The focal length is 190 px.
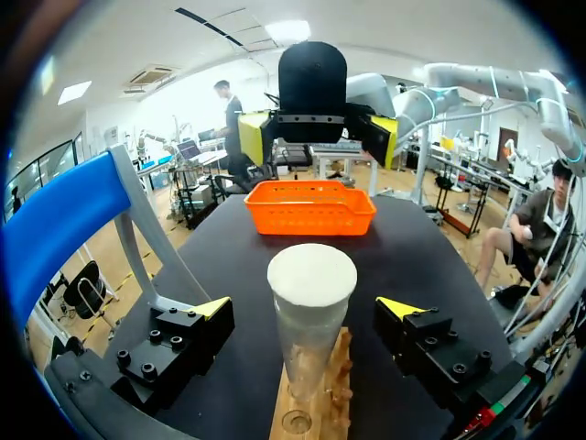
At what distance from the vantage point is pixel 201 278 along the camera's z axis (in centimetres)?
34.1

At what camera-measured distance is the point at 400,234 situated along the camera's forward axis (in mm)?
446

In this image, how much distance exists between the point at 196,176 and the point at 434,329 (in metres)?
3.098

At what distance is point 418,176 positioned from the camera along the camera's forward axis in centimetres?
204.5

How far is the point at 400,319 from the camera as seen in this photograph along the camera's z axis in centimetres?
7.8

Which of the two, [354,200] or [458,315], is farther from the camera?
[354,200]

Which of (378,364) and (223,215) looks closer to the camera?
(378,364)

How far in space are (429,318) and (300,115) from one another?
187 mm

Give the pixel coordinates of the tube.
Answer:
(309,321)

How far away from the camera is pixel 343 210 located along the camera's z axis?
0.398 m

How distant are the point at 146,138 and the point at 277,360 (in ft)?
10.403

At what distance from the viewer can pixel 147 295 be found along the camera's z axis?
24.3 cm

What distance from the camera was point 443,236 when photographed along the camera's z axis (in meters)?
0.434

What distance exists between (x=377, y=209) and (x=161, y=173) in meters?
5.068

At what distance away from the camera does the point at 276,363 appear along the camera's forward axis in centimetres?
20.9

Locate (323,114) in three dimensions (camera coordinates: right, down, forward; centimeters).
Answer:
(2.0, -11.1, 16.2)

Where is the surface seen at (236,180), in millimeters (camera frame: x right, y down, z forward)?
(-538, -404, 1499)

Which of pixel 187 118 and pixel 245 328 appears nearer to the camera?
pixel 245 328
